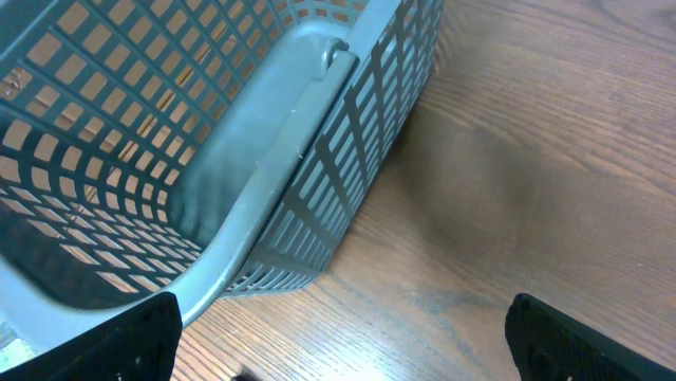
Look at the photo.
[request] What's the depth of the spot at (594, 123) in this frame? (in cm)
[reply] About 40.1 cm.
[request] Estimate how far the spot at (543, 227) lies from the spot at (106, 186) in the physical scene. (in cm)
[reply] About 47.3 cm.
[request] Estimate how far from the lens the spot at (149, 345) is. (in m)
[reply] About 0.085 m.
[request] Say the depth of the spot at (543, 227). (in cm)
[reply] About 37.1 cm.
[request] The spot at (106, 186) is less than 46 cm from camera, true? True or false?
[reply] True.
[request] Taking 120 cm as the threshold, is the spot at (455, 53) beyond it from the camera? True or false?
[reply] False.
